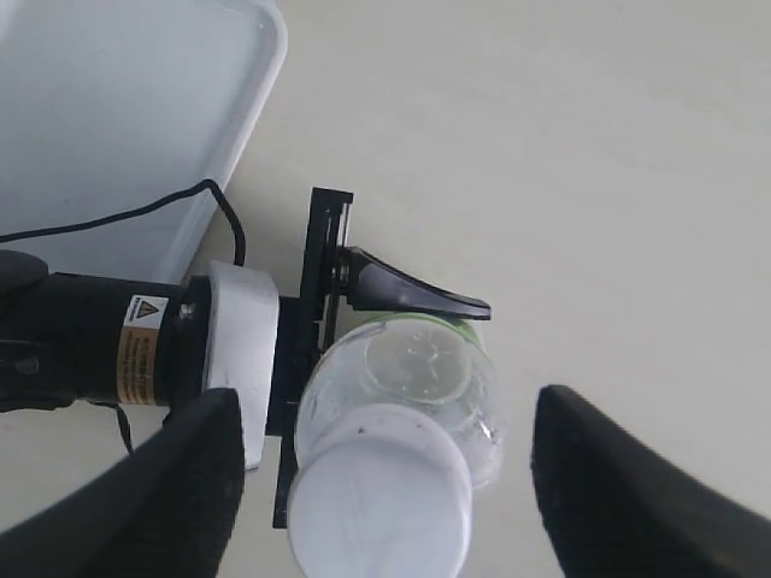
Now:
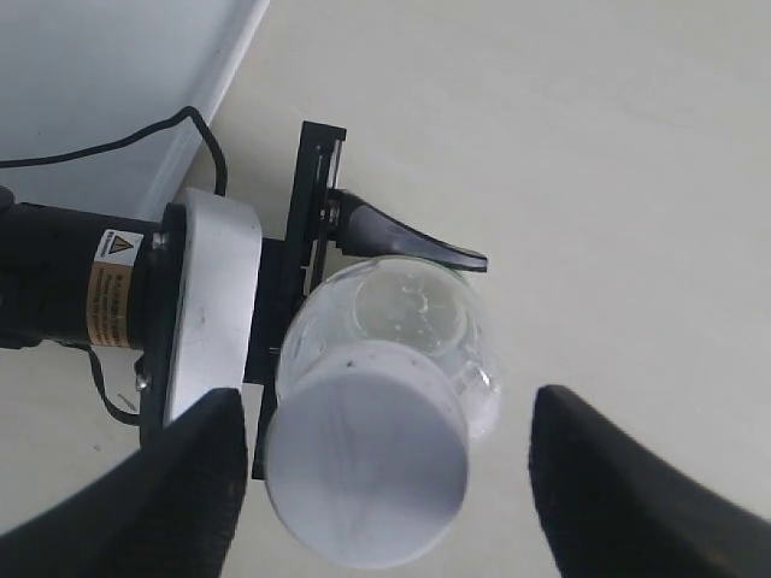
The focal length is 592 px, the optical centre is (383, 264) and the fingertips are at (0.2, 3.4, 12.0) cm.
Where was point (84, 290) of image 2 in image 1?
[115, 353]
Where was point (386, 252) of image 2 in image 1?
[393, 307]
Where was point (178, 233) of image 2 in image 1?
[204, 303]
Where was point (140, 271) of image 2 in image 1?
[166, 335]
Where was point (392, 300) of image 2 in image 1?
[399, 361]
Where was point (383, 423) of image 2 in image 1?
[391, 485]
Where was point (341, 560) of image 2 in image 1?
out of view
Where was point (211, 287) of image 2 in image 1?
[234, 351]
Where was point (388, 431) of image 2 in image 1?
[395, 493]
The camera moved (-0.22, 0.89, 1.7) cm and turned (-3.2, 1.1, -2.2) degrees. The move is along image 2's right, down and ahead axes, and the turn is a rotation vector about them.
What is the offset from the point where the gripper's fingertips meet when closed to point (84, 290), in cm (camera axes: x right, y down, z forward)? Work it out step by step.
Match in image 1: (115, 353)
Lens distortion: small, but the parallax is too slight for a reliable depth
Depth ≈ 23.5 cm
Right of the camera ≈ -11.7 cm
Down from the camera ≈ 1.0 cm
Offset = (right, down, depth) - fingertips = (-11.7, 1.0, 23.5) - (0.2, 3.4, 12.0) = (-11.9, -2.4, 11.5) cm
If I closed now, would that point be between the fingertips? no
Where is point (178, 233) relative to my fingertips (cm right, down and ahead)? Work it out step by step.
Match in image 1: (204, 303)
Lens distortion: small
Without the rotation = (204, 303) rotated by (3.2, -1.1, 2.2) degrees = (191, 263)
Disparity in y = 263 - 233 = 30 px
Pixels from centre = 263 - 264 = -1 px
Depth = (focal length · move down - pixels from centre · move ahead) / disparity = (592 · 0.89 - (-1) · 1.7) / 30 = (526.88 - (-1.7)) / 30 = 528.58 / 30 = 17.6 cm
Right of the camera = (x - centre x) · depth / focal length = (178 - 383) · 17.6 / 592 = -6.1 cm
Down from the camera = (y - centre y) · depth / focal length = (233 - 264) · 17.6 / 592 = -0.9 cm
Offset = (right, down, depth) - fingertips = (-6.1, -0.9, 17.6) - (0.2, 3.4, 12.0) = (-6.3, -4.3, 5.6) cm
If I closed now, would that point be between the fingertips? no
